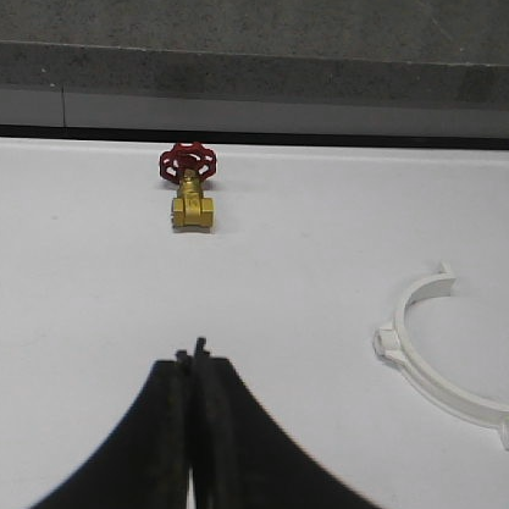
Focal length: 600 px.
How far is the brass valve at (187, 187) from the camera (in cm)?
54.1
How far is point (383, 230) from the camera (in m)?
0.527
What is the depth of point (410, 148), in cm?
62.5
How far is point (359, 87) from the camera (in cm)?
56.8
